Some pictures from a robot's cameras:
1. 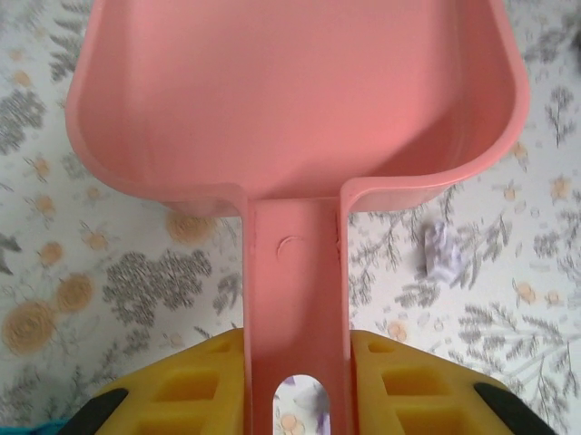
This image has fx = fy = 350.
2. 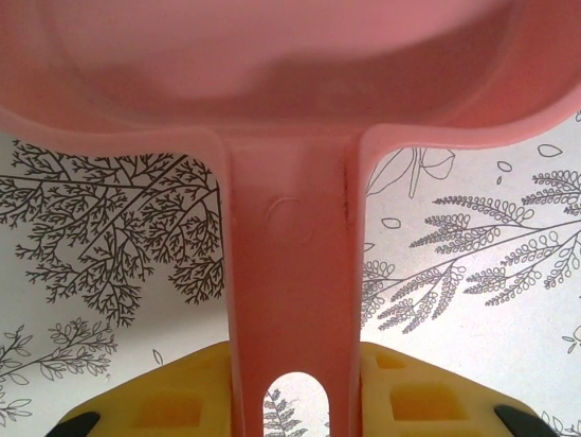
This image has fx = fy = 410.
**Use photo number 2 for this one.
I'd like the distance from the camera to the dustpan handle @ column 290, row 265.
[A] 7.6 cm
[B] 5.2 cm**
[A]

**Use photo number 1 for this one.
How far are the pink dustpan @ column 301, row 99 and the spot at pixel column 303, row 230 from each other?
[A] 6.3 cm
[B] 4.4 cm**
[A]

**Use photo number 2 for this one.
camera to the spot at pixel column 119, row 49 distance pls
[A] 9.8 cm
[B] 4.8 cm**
[A]

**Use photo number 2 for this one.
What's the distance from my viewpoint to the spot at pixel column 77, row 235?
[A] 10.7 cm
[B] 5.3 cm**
[A]

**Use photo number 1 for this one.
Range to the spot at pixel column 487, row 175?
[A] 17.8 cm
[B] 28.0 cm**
[B]

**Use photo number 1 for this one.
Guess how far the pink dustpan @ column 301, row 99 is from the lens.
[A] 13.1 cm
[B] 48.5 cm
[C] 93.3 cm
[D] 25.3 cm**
[A]

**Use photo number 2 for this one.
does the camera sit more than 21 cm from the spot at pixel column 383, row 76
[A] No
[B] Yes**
[A]

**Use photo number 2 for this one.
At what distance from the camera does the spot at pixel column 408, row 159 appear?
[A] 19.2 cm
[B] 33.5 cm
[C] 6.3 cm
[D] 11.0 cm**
[D]

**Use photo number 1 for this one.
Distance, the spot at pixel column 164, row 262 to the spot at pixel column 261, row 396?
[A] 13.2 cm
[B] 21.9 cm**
[B]

